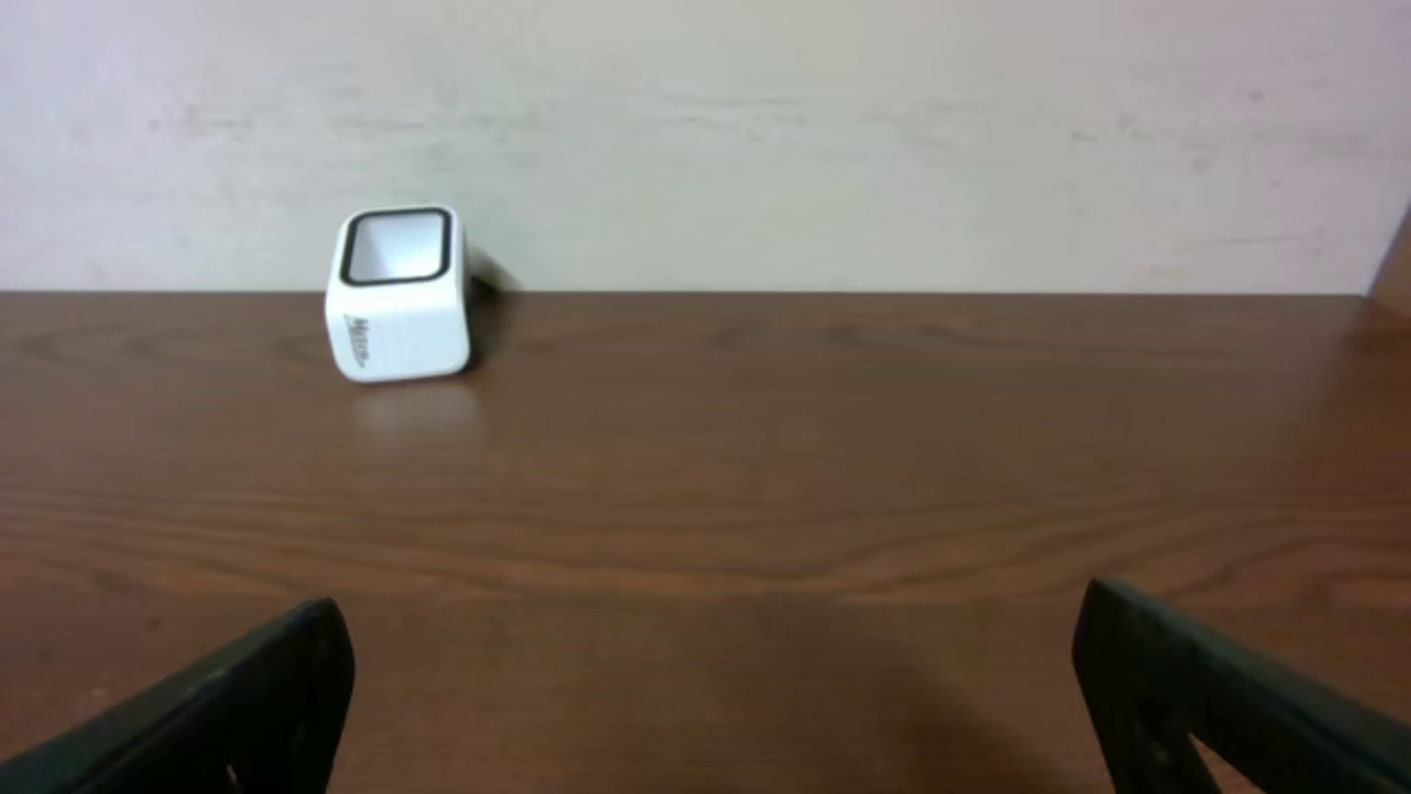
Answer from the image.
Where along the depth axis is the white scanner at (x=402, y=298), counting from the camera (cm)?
45 cm
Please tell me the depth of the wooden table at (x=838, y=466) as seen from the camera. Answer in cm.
40 cm
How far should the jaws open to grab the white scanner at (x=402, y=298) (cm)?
9 cm
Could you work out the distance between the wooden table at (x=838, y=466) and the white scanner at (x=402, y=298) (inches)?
11 in
